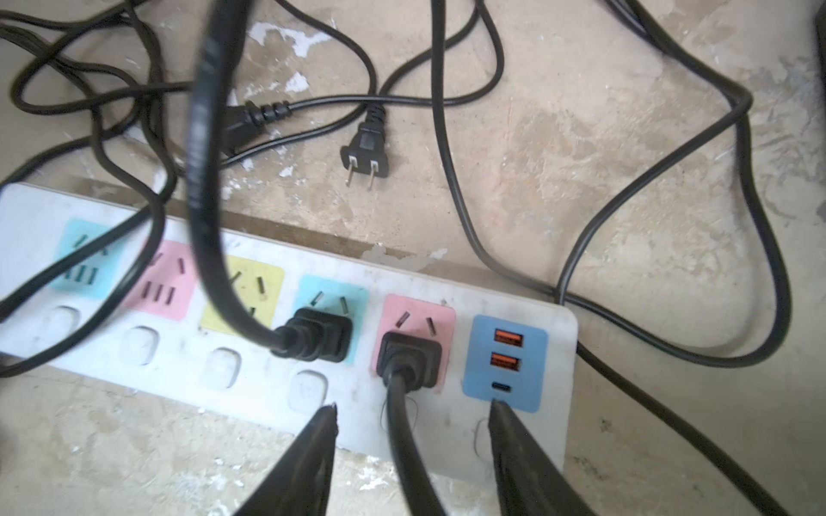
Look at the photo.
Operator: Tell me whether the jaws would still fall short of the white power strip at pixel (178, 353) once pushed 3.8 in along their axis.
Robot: no
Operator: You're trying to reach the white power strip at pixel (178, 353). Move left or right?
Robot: left
